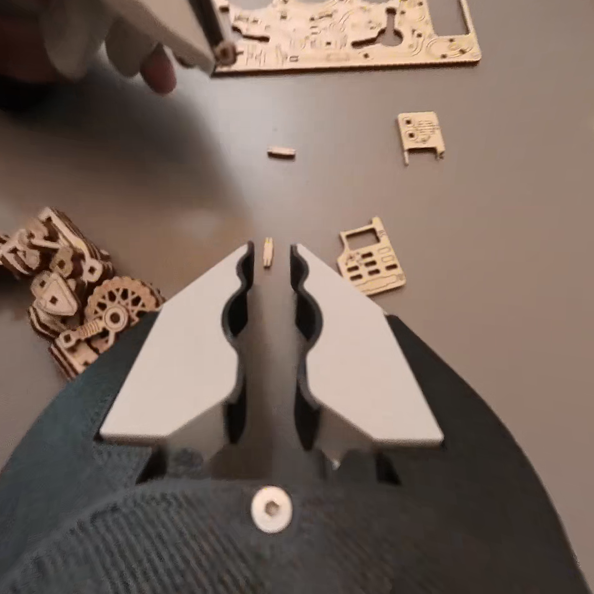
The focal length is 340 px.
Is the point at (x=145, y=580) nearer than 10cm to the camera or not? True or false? True.
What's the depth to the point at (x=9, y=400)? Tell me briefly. It's 14cm away.
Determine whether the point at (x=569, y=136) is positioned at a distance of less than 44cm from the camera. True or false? True.
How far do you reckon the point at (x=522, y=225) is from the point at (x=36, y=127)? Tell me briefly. They're about 27cm apart.
